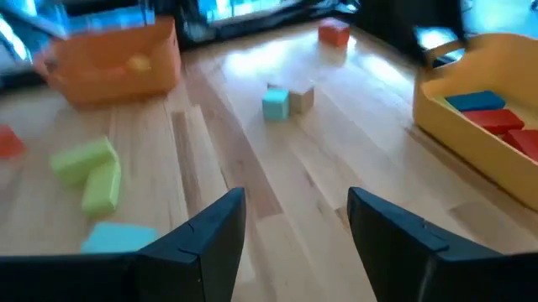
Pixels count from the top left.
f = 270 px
[request] If the arm was aimed at the light green bar block at <102, 193> but stopped at the teal block at <275, 101>, on which side of its target did it miss, right or left?
[reply] Right
[request] If the light green bar block at <102, 193> and the teal block at <275, 101> swapped places, which one would move rightward in the picture, the teal block at <275, 101> or the light green bar block at <102, 193>?
[reply] The light green bar block
[request] In a Cartesian frame with y pointing up over the image, would subtracting the y of the light green bar block at <102, 193> from the y of the teal block at <275, 101> give a positive or negative number?
[reply] Positive
